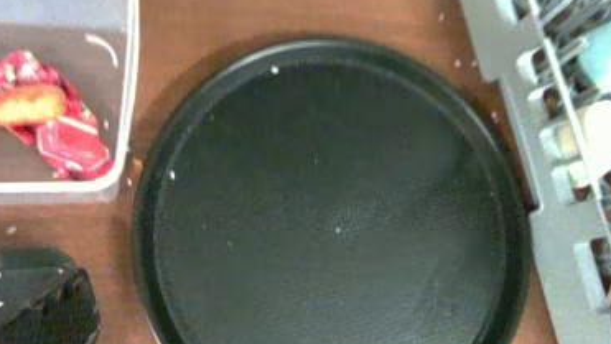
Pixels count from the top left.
fingertips to the carrot at 32,104, forward component along the tool axis only in inches? 12.0 inches
Give the horizontal offset in the image from the fingertips to the carrot at 32,104. Report lengths in inches. left: 10.2 inches
